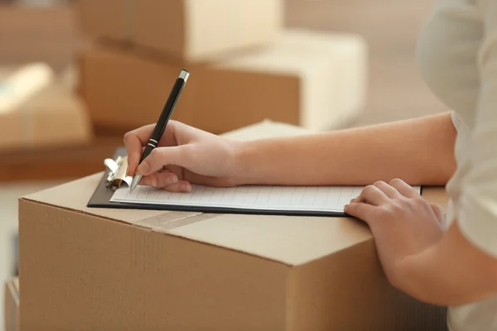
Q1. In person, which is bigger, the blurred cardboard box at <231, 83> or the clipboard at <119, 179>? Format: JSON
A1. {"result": "blurred cardboard box"}

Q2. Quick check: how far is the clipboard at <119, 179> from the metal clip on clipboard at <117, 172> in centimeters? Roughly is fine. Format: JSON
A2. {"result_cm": 3}

